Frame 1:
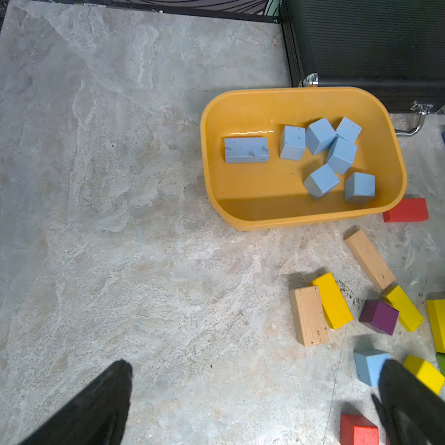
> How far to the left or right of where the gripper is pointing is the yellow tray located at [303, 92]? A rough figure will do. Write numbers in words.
Right by sixty-three millimetres.
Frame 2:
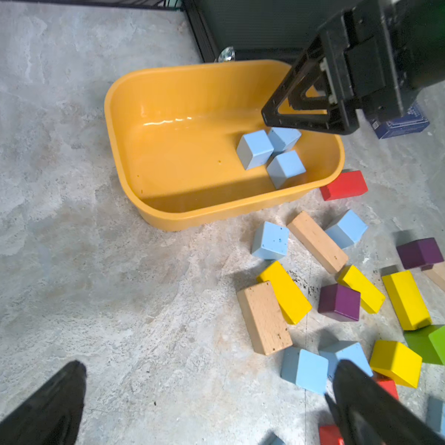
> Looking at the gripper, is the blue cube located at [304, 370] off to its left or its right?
Right.
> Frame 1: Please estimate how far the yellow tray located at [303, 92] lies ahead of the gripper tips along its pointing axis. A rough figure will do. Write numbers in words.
Two hundred ninety-six millimetres.
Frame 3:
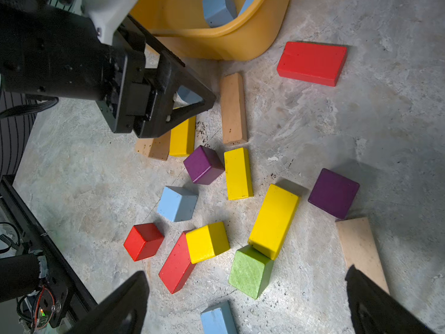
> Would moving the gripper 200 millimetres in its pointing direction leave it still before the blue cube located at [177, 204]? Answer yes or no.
No.
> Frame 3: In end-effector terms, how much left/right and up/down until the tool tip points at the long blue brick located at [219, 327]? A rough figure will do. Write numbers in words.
Left by twenty-three millimetres and down by one hundred thirty-three millimetres.
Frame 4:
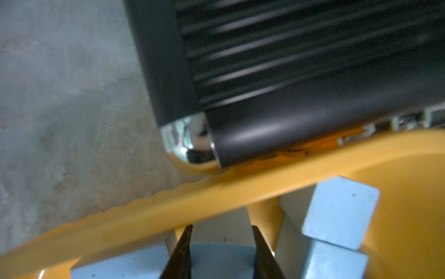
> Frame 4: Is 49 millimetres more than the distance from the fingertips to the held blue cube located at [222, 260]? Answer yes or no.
Yes.
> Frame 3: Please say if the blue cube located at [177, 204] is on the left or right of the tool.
Left.
